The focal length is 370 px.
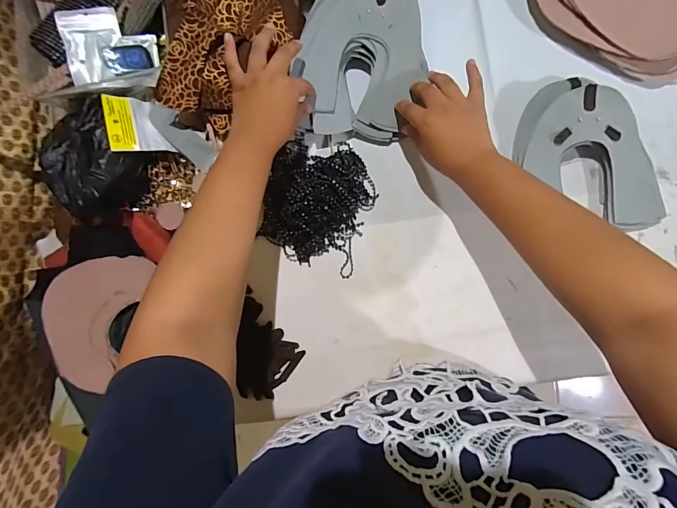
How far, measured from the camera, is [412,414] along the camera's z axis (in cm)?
23.0

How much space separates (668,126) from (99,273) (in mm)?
745

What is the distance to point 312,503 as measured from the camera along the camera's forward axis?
0.562ft

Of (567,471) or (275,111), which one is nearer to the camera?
(567,471)

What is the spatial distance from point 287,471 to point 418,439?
0.073 meters

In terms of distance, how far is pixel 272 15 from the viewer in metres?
0.427

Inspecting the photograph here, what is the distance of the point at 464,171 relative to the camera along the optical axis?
385 mm

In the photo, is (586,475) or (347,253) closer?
(586,475)

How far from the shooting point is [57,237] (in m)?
0.510

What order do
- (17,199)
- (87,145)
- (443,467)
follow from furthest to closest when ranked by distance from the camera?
1. (17,199)
2. (87,145)
3. (443,467)

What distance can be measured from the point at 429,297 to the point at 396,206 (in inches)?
4.84

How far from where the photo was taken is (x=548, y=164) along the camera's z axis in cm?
45.1

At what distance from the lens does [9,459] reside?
0.473m

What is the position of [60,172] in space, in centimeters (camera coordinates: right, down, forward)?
(-33.4, -9.7, 44.0)

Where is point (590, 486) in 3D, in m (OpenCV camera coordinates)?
(0.111, 0.102, 0.167)

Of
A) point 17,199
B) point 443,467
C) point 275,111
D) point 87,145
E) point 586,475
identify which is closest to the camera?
point 586,475

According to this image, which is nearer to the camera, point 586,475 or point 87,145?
point 586,475

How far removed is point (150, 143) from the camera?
1.508ft

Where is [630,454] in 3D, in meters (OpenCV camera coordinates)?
(0.137, 0.094, 0.178)

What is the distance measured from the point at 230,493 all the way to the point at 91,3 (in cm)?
59.8

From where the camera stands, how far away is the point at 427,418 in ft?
0.735

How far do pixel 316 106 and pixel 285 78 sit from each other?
0.079 meters

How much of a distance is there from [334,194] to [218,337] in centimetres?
24.6
